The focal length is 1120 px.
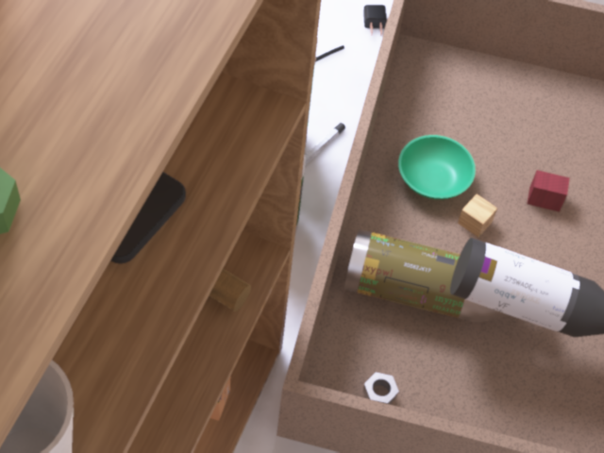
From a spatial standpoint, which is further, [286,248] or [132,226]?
[286,248]

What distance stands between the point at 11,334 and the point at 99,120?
0.407 feet

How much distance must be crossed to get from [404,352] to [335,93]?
37.0 centimetres

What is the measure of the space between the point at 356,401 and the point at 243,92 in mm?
361

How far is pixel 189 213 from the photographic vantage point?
0.790 meters

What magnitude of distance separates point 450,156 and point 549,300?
282 mm

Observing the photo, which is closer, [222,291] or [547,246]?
[222,291]

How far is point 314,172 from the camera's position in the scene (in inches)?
53.42

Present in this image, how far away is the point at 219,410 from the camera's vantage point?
114.5 centimetres

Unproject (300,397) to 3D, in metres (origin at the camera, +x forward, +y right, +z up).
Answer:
(1.078, -0.001, -0.165)

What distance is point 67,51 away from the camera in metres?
0.582

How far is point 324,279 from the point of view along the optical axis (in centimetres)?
113.9

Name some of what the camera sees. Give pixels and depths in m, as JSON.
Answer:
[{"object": "nut", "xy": [384, 382], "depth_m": 1.200}, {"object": "charger", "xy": [375, 17], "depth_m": 1.471}, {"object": "cube", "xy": [477, 215], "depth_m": 1.299}, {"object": "bowl", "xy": [436, 167], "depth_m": 1.364}]

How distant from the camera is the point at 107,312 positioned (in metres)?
0.744

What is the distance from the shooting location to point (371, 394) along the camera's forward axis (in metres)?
1.183

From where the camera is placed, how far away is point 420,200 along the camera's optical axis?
1.341m

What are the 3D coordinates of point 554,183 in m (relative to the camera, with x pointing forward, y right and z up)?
(1.323, 0.298, 0.051)
